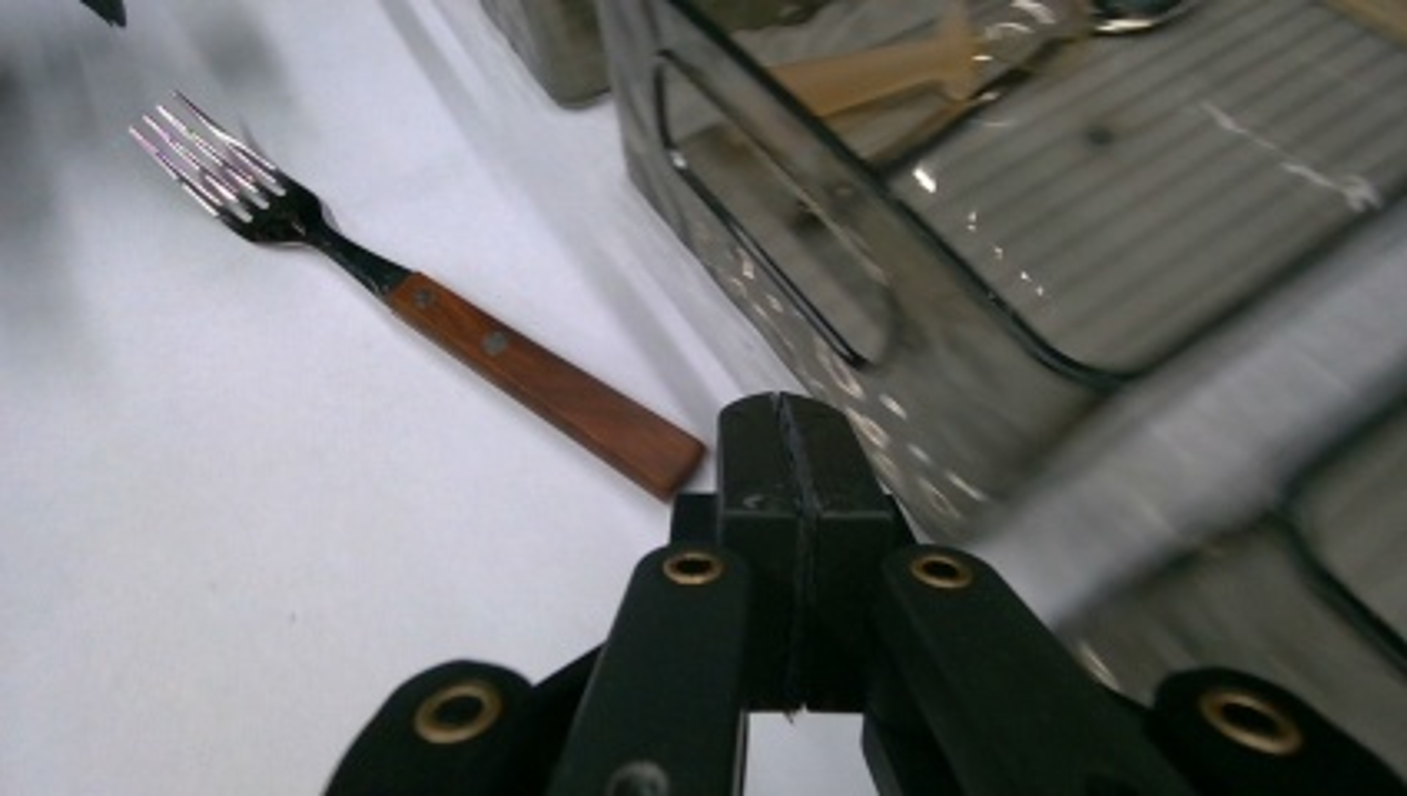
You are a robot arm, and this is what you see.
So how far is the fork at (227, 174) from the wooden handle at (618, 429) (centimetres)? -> 16.9
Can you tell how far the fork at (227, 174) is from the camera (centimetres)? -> 23.2
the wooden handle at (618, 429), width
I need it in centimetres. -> 1.3
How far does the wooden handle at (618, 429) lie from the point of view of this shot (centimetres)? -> 16.9
